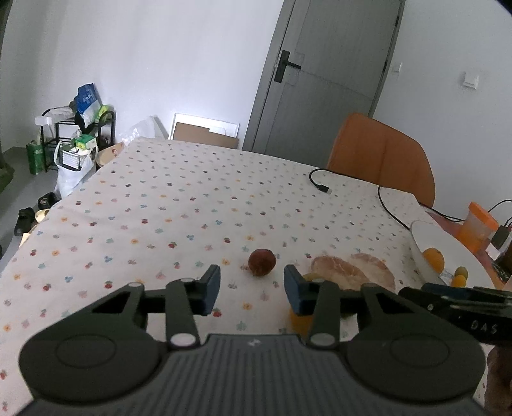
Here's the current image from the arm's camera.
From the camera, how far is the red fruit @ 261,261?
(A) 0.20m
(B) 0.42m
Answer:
A
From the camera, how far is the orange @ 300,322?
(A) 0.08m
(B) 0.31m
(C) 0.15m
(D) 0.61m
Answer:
C
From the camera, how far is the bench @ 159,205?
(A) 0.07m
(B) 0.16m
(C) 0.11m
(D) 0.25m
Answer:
D
